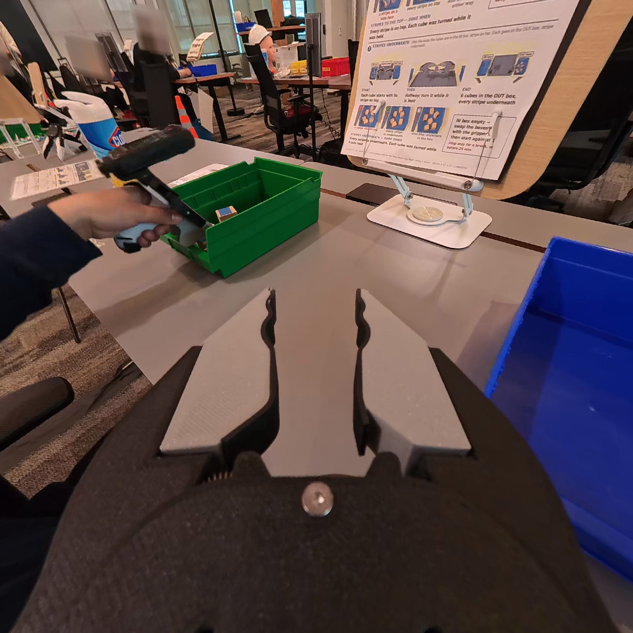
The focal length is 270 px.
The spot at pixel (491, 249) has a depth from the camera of 48.9 cm.
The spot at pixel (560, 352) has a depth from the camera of 33.0 cm.
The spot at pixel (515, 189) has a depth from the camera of 37.3 cm.
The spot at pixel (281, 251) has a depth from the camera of 53.2 cm.
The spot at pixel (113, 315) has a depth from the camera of 43.4 cm.
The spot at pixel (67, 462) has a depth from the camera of 100.9 cm.
